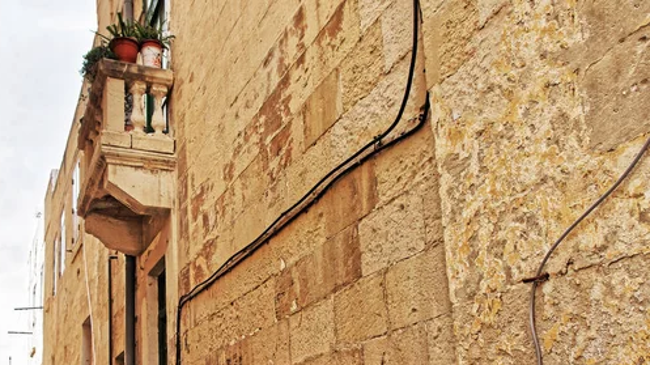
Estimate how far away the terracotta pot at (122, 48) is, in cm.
638.3
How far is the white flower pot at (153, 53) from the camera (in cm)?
637.9
